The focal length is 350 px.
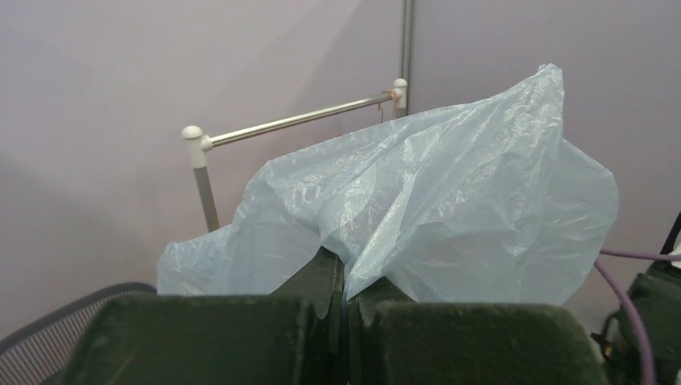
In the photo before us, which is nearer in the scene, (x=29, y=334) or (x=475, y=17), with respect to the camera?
(x=29, y=334)

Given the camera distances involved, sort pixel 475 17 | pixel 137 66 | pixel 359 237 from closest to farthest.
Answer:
pixel 359 237
pixel 137 66
pixel 475 17

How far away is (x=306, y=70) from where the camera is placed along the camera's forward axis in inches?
34.19

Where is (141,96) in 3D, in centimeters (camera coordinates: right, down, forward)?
(-38.4, -18.7, 64.4)

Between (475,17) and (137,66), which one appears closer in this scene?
(137,66)

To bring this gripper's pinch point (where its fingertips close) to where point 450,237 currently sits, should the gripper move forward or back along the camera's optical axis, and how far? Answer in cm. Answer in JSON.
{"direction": "back", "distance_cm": 4.1}

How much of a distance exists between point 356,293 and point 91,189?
73.4 cm

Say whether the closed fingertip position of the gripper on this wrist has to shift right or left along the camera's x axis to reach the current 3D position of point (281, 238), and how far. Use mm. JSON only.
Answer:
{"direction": "left", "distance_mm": 28}

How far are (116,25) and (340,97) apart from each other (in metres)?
0.538

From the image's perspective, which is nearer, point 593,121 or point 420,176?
point 420,176

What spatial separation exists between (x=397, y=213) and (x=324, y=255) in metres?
0.028

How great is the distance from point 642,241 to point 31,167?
119.9cm

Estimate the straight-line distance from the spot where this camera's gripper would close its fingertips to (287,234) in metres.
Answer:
0.024

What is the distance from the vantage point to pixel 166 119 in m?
0.688

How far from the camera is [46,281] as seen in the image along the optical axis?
63.7 cm

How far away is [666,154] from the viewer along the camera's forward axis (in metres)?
0.673

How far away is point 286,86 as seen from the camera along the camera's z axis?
2.771ft

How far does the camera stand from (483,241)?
113 millimetres

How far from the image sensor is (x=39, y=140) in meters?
0.566

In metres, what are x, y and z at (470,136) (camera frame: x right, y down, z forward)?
(0.041, -0.020, 0.114)

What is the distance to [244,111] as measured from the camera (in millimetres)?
794

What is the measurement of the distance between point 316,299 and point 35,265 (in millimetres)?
782

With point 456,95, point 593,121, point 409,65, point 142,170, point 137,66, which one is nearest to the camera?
point 137,66

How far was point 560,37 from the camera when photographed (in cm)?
73.9

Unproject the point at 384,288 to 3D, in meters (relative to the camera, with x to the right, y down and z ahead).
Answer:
(0.009, 0.023, 0.085)

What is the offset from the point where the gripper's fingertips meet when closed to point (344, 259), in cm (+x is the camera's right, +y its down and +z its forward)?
(0.0, 0.1, -4.3)

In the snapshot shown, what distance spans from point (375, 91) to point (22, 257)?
0.903 m
